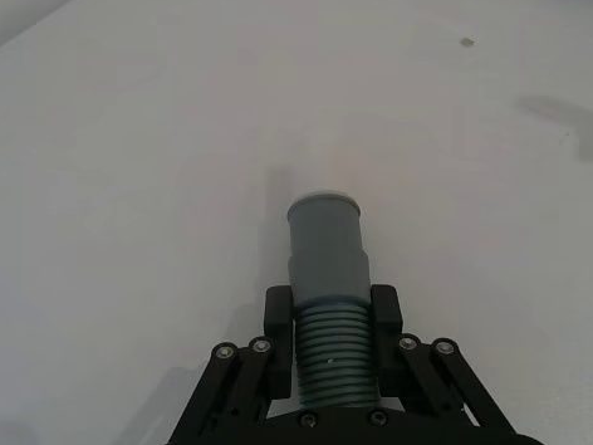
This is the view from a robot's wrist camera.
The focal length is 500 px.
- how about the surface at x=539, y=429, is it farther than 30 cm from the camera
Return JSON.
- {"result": false}
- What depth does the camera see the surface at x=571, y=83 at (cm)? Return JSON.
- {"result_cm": 22.3}
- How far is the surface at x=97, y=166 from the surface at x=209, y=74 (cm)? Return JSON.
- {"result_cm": 6.0}
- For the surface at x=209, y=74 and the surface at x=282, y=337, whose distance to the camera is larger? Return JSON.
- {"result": "surface at x=209, y=74"}
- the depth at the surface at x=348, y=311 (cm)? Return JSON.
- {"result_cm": 15.5}
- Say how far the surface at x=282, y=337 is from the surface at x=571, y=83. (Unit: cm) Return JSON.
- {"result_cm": 17.9}
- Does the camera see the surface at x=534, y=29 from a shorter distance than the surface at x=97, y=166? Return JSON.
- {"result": false}
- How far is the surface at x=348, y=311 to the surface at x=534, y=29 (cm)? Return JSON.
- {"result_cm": 17.9}
